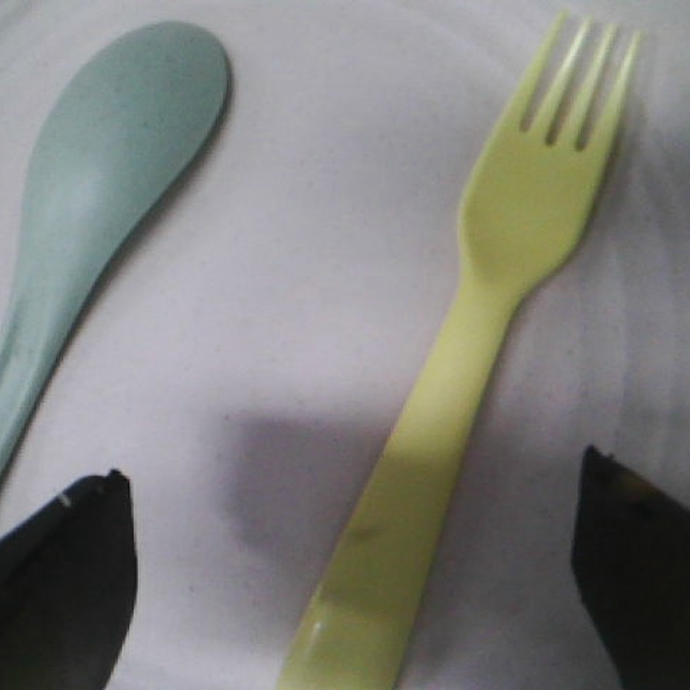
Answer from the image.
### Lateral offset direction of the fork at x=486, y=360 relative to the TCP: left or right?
right

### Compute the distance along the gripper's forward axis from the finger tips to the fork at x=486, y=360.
36 mm

